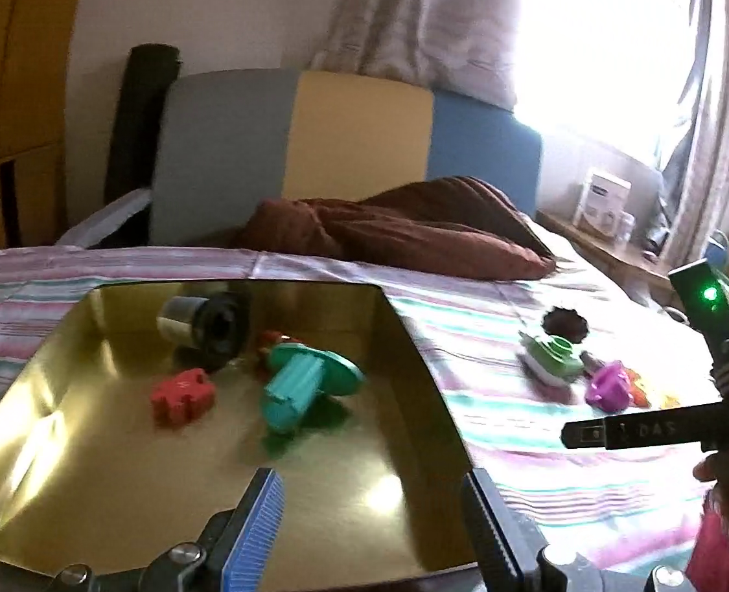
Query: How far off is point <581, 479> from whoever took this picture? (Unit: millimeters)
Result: Approximately 247 mm
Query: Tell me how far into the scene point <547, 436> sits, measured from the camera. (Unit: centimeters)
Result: Approximately 29.0 cm
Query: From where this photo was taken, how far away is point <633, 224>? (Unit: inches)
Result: Approximately 56.5 in
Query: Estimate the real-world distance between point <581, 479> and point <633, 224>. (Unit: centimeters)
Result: Approximately 162.3 cm
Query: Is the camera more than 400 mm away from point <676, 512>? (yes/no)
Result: No
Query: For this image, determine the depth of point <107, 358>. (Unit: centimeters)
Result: Approximately 29.7 cm
